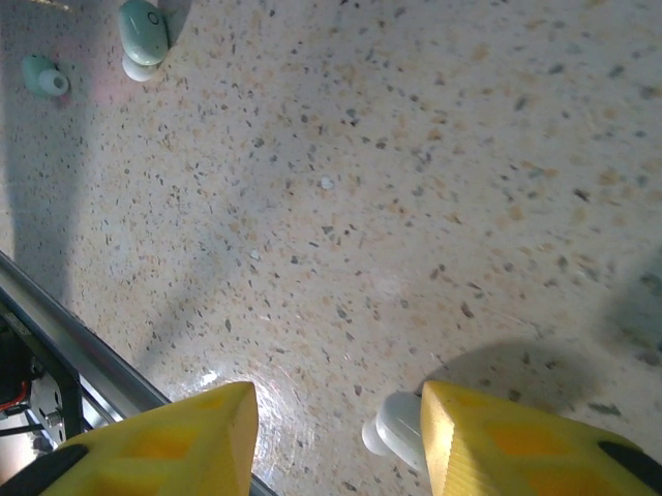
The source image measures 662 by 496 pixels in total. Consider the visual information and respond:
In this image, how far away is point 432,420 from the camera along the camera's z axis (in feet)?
0.266

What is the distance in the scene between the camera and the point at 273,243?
0.443ft

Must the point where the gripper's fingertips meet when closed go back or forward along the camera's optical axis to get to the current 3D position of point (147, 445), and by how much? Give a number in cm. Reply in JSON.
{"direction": "back", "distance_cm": 2.3}

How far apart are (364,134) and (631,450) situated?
0.278ft

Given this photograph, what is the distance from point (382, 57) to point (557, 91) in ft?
0.136

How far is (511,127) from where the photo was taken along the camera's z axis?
85 mm

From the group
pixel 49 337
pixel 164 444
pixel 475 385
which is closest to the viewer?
pixel 164 444

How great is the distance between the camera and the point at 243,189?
13.9 cm

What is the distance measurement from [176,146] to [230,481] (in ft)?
0.421

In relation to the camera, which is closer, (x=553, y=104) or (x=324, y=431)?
(x=553, y=104)

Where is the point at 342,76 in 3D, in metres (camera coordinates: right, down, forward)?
(0.003, -0.047, 0.107)

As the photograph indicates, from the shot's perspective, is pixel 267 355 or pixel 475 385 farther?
pixel 267 355

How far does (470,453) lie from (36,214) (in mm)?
312

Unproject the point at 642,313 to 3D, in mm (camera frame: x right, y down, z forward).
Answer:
(59, 12, 77)

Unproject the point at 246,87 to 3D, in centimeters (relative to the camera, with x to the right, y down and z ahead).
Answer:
(-2.8, -5.3, 12.9)

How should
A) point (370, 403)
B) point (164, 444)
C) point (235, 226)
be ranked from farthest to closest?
point (235, 226) → point (370, 403) → point (164, 444)

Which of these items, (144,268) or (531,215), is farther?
(144,268)

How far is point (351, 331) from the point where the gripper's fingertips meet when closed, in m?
0.031

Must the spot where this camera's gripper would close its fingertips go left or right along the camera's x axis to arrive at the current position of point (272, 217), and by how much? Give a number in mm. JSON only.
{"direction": "left", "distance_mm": 21}

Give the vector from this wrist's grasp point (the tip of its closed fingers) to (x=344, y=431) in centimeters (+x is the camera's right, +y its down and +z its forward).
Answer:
(0.3, 2.4, 3.8)

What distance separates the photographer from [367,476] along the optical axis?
129mm

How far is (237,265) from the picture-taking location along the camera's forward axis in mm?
149

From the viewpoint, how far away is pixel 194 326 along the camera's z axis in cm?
17.5

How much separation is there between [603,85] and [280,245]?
3.70 inches

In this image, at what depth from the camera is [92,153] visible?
0.204 meters

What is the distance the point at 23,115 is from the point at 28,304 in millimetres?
163

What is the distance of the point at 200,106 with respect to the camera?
0.477 feet
